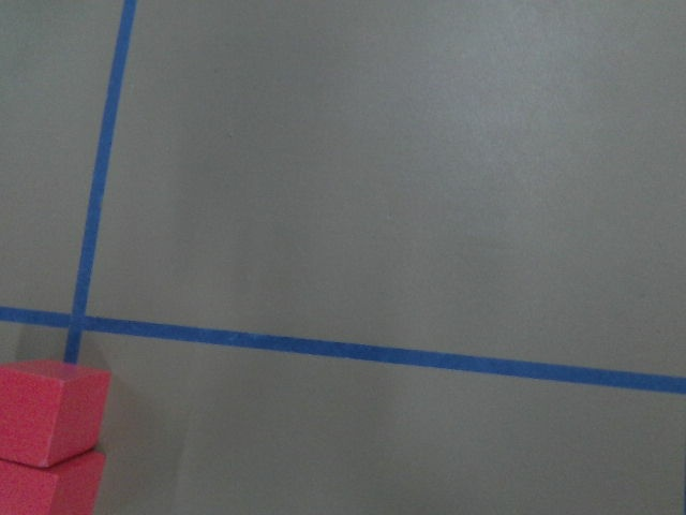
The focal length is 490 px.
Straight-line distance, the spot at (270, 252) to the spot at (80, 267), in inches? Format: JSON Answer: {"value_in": 5.2}
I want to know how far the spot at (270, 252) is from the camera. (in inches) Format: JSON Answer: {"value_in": 12.8}
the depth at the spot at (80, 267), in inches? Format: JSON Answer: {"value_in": 13.3}
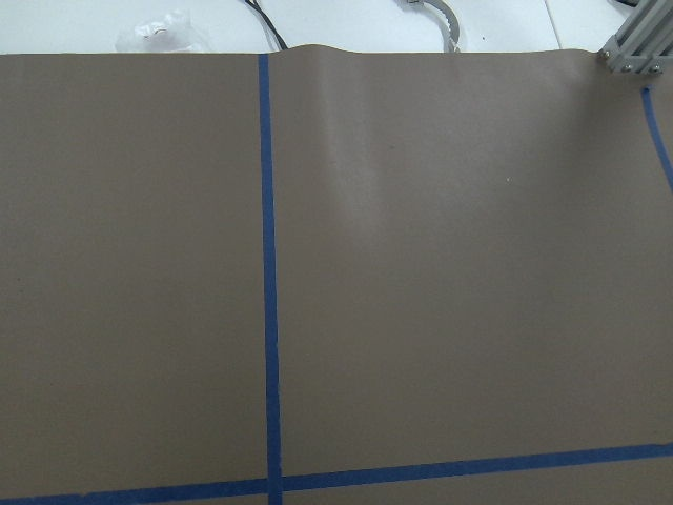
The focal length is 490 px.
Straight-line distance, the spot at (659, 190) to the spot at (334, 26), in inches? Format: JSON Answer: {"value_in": 17.4}
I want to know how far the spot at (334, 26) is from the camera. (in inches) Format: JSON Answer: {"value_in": 26.0}
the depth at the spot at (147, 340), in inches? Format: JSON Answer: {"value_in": 15.1}
